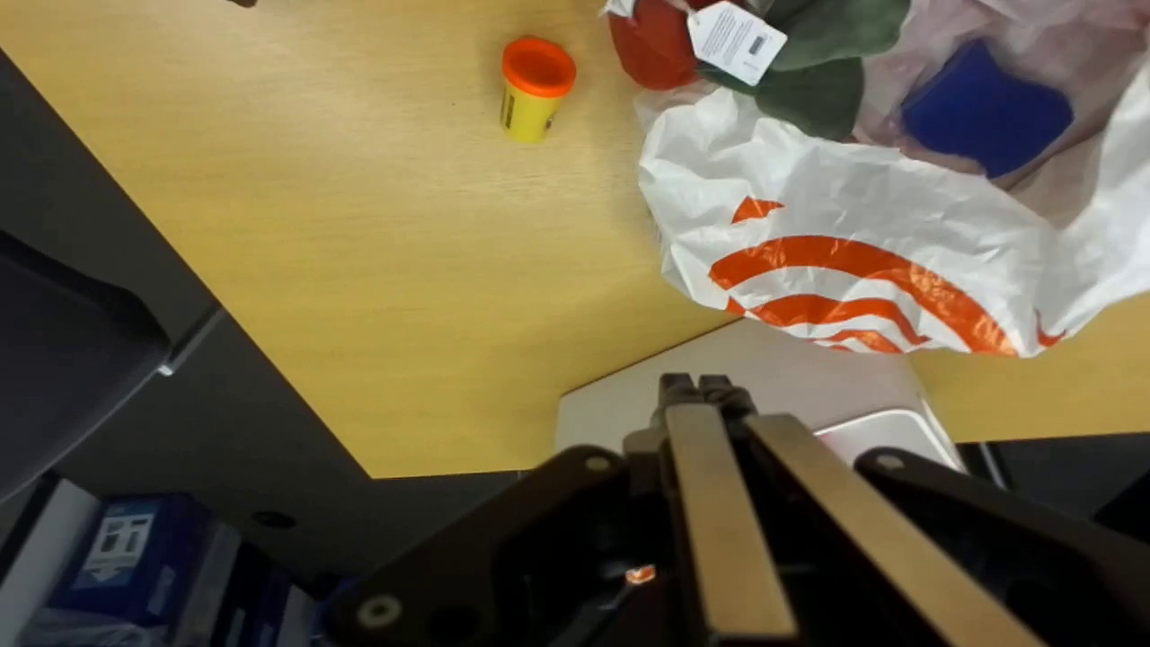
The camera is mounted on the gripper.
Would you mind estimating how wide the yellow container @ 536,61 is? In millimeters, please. 44 mm
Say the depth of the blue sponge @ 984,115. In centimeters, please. 47.8 cm
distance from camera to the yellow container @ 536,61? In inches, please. 17.9 in
